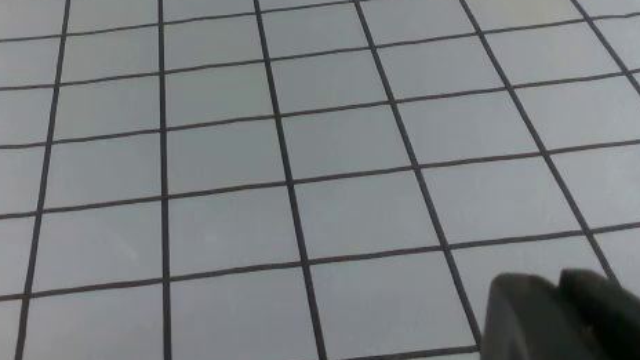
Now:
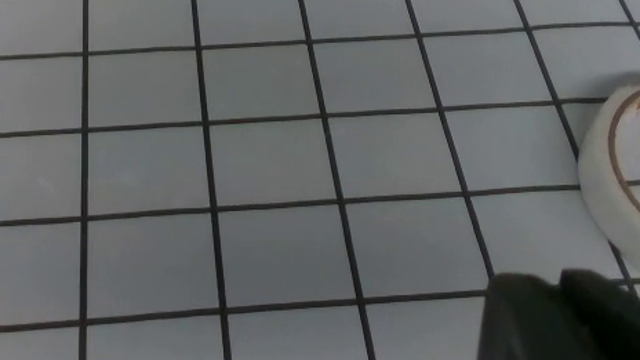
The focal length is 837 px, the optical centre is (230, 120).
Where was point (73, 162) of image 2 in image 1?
[153, 227]
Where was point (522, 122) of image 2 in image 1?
[637, 158]
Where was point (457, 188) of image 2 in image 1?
[576, 226]
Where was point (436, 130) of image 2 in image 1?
[543, 172]
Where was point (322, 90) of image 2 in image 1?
[411, 143]
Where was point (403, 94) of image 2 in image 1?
[501, 141]
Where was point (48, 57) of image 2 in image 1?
[127, 135]
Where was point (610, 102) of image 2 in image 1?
out of view
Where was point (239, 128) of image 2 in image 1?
[325, 185]
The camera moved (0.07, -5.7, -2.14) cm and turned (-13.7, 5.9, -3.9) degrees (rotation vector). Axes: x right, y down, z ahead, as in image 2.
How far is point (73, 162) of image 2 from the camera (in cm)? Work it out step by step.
Same point in image 1: (153, 227)
Lens distortion: small
With the camera's turn undone = (153, 227) rotated by (13.7, -5.9, 3.9) degrees = (64, 17)
Disparity in y = 17 - 162 = -145 px
Pixels from centre = 17 - 120 = -103 px
Depth = (focal length × move down - pixels from centre × move ahead) / disparity = (837 × (-5.7) - (-103) × (-2.14)) / (-145) = (-4770.9 - 220.42) / (-145) = -4991.32 / (-145) = 34.4 cm
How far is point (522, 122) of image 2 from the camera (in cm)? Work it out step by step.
Same point in image 1: (637, 158)
Lens distortion: small
With the camera's turn undone = (637, 158) rotated by (13.7, -5.9, 3.9) degrees = (543, -17)
Disparity in y = -17 - 122 = -139 px
Pixels from centre = -17 - 120 = -137 px
Depth = (focal length × move down - pixels from centre × move ahead) / disparity = (837 × (-5.7) - (-137) × (-2.14)) / (-139) = (-4770.9 - 293.18) / (-139) = -5064.08 / (-139) = 36.4 cm
